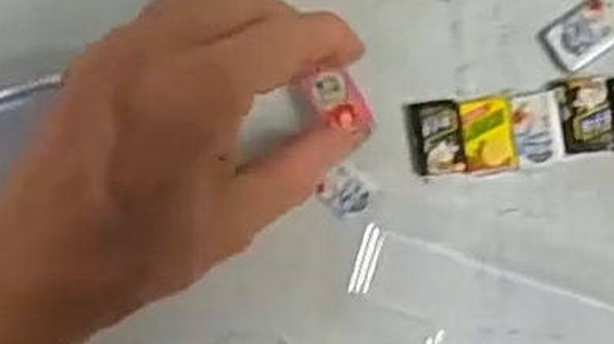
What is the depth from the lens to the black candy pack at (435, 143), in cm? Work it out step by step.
Opposite edges: (430, 100), (439, 177)
True size across the view ≈ 2.7 cm
Apparent size = √((439 - 430)² + (177 - 100)²) = 78 px
Focal length ≈ 960 px
Depth = focal length × true size / apparent size = 960 × 2.7 / 78 = 33.2 cm
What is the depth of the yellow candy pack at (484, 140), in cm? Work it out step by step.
Opposite edges: (483, 97), (492, 174)
True size across the view ≈ 2.7 cm
Apparent size = √((492 - 483)² + (174 - 97)²) = 78 px
Depth = focal length × true size / apparent size = 960 × 2.7 / 78 = 33.2 cm
